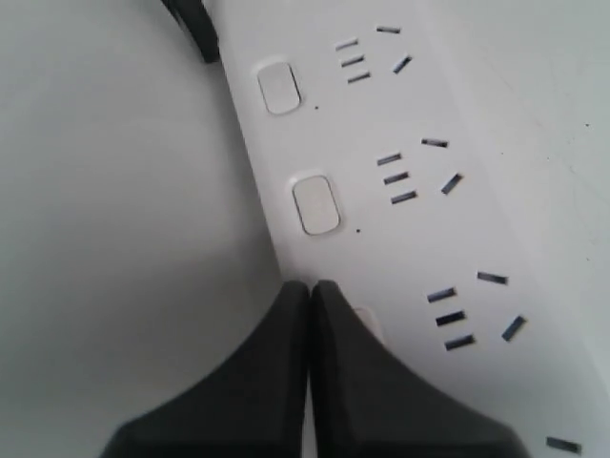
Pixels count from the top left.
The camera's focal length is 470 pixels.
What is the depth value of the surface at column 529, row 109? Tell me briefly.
Measured from the camera, the surface at column 529, row 109 is 156 mm away.
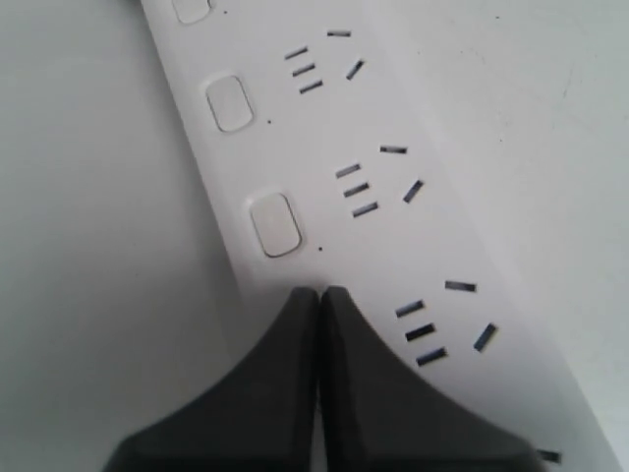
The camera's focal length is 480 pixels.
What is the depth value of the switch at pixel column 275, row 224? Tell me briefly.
Measured from the camera, the switch at pixel column 275, row 224 is 127 mm away.
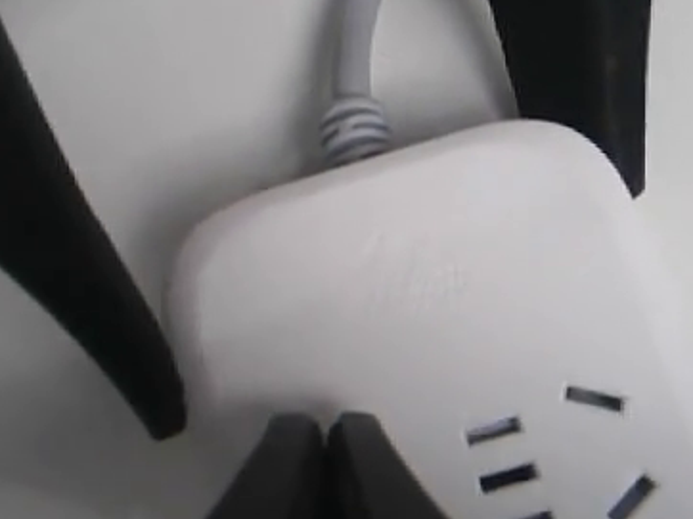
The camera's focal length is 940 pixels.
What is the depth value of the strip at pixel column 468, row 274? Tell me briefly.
Measured from the camera, the strip at pixel column 468, row 274 is 122 mm away.
